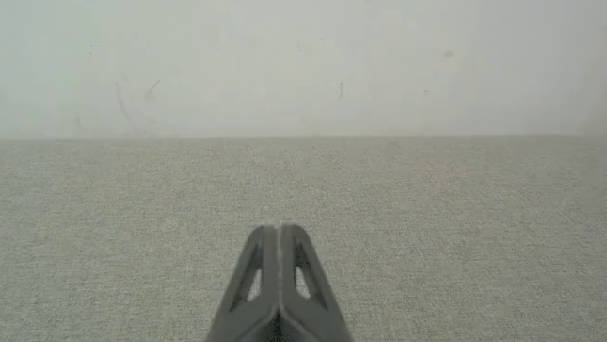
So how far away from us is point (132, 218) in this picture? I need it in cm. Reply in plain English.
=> Point (132, 218) appears at a camera distance of 31.6 cm.
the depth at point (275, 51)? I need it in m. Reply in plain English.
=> In this image, the depth of point (275, 51) is roughly 0.544 m.
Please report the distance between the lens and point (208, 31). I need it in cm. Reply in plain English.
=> Point (208, 31) lies at roughly 52.4 cm from the camera.
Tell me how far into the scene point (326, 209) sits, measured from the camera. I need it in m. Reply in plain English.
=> Point (326, 209) is at a depth of 0.314 m.
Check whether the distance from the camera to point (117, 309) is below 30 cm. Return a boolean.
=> true
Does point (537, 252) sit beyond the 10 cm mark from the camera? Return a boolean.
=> true
